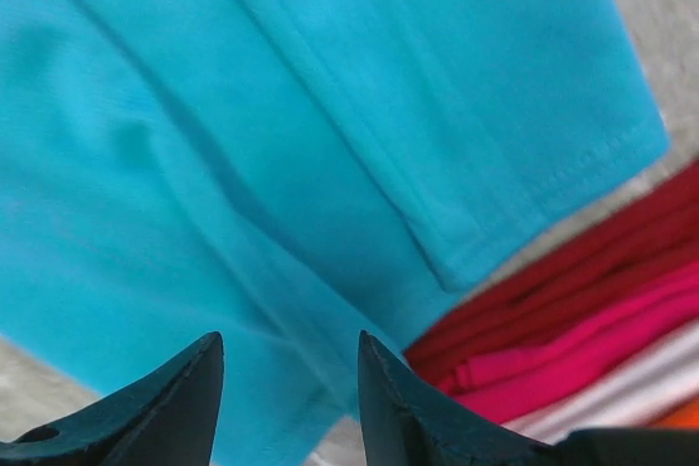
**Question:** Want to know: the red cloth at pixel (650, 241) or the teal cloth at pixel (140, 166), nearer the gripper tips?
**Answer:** The teal cloth

